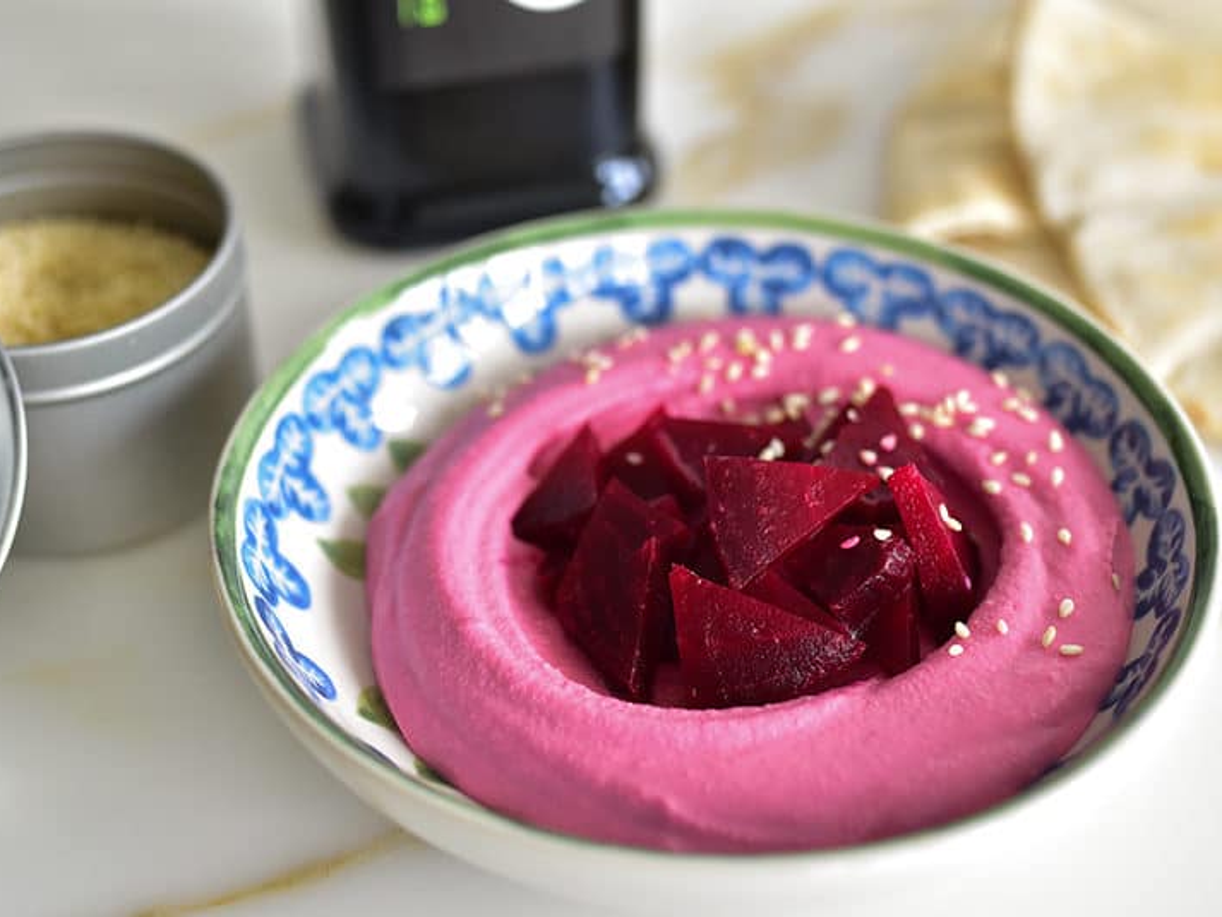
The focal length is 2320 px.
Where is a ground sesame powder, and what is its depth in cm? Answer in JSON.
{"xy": [67, 275], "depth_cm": 39.6}
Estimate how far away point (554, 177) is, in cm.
45.0
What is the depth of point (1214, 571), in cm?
32.5
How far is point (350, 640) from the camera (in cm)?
34.9
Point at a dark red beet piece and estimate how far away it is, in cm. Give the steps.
Location: (621, 590)
Edge pixels: (617, 693), (626, 487)
Size in pixels = √((626 - 617)² + (693 - 487)²) = 206 px
Physical size ≈ 3.0 cm
Distance = focal length × physical size / size in pixels = 2320 × 3.0 / 206 = 33.8 cm
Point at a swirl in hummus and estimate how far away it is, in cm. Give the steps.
Location: (758, 755)
Edge pixels: (372, 626), (1128, 600)
Size in pixels = √((1128 - 372)² + (626 - 600)²) = 756 px
Physical size ≈ 10.7 cm
Distance = focal length × physical size / size in pixels = 2320 × 10.7 / 756 = 32.8 cm
